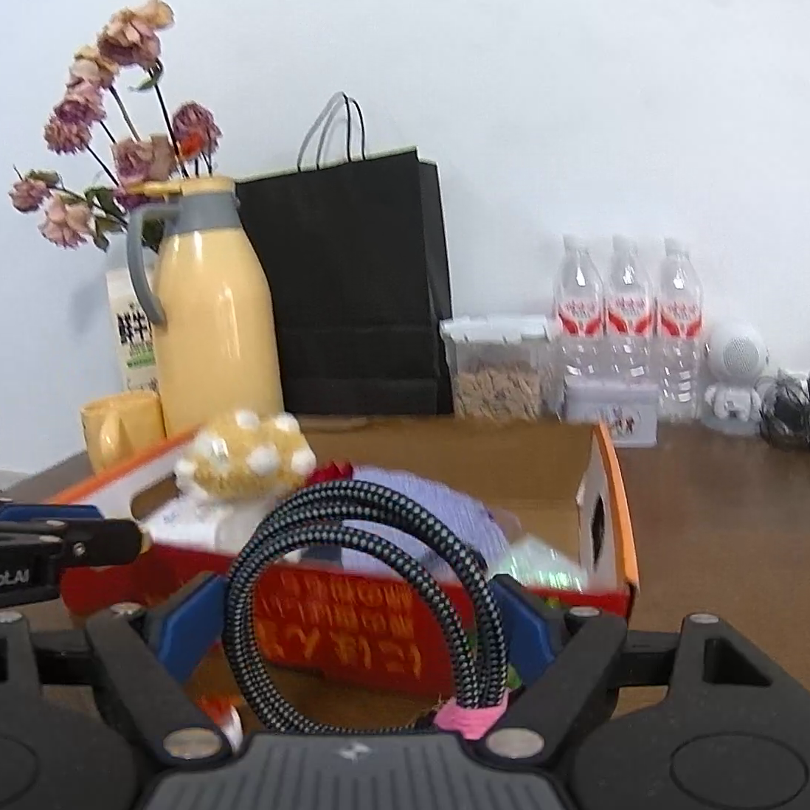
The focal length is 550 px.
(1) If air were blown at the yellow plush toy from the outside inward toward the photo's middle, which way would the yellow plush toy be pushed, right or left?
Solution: right
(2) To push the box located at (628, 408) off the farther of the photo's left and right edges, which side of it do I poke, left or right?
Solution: right
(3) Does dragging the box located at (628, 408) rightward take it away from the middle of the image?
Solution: yes
